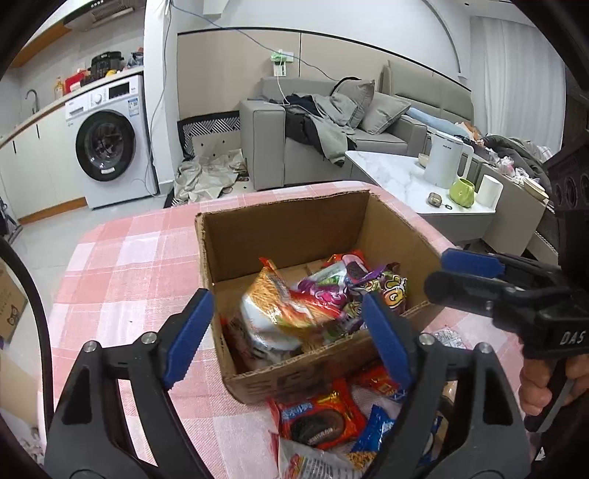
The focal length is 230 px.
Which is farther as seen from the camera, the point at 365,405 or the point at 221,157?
the point at 221,157

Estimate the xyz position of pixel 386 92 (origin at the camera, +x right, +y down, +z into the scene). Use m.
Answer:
(1.108, -1.598, 2.003)

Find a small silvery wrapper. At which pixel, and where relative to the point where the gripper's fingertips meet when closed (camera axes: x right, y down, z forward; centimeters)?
(448, 337), offset (20.5, 9.8, 7.9)

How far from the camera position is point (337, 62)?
70.23 inches

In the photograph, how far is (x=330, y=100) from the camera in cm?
166.9

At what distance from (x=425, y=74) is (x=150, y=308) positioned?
10.772 ft

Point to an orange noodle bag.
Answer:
(279, 299)

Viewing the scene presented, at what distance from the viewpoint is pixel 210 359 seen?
223 mm

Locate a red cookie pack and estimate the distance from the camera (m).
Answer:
[320, 416], 0.155 m

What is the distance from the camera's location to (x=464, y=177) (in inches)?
34.94

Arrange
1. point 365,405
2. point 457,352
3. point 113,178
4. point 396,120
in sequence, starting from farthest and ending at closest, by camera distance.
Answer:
point 396,120, point 113,178, point 365,405, point 457,352

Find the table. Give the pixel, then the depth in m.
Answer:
(129, 258), 0.343 m

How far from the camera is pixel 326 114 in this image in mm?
1619

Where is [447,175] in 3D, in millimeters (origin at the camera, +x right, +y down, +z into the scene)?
(794, -291, 889)

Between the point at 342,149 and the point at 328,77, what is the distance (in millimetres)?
1082

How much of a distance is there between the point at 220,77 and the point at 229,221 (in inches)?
83.04

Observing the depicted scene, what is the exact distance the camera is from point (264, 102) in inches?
67.14

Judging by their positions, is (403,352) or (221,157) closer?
(403,352)

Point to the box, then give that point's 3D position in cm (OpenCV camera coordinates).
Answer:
(294, 228), at (0.8, -0.6, 29.2)

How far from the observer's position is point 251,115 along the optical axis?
4.466 ft

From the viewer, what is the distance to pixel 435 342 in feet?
0.214

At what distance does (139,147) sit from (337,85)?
1844mm
